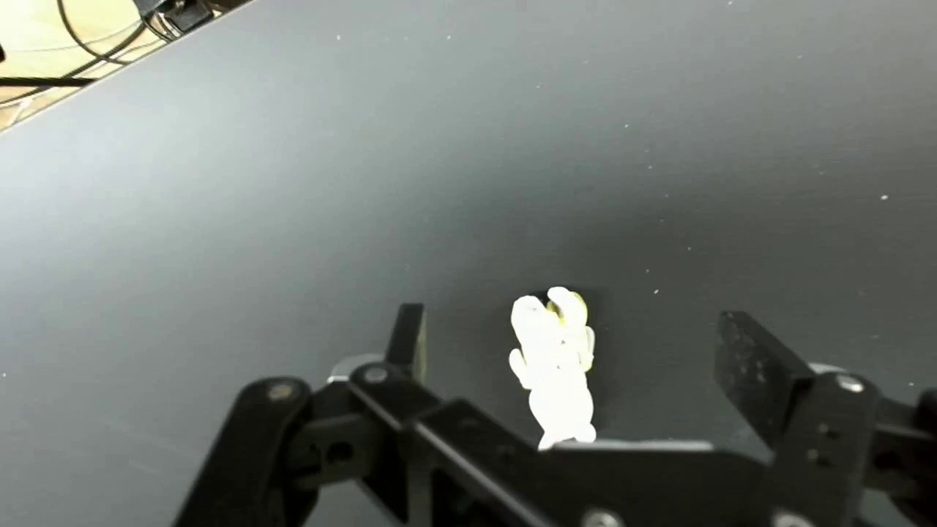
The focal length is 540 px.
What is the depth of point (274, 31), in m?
0.262
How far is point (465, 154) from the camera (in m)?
0.276
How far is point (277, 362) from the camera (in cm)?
31.8
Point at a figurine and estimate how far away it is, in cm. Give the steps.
Location: (551, 359)
Edges: (512, 369), (590, 367)
Apparent size = sqrt((590 - 512)**2 + (369 - 367)**2) = 78 px
True size ~ 4.4 cm
Distance = focal length * true size / apparent size = 540 * 4.4 / 78 = 30.5 cm
